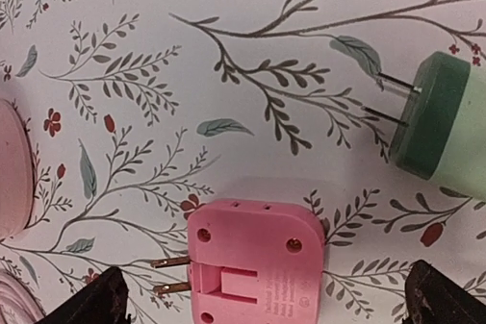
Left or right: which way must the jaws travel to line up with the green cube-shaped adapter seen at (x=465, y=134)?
right
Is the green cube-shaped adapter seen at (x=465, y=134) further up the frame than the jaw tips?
yes
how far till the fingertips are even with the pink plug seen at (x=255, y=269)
approximately 19 mm
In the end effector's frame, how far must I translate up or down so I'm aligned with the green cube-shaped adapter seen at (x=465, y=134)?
45 mm up
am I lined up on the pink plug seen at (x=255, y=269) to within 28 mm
yes
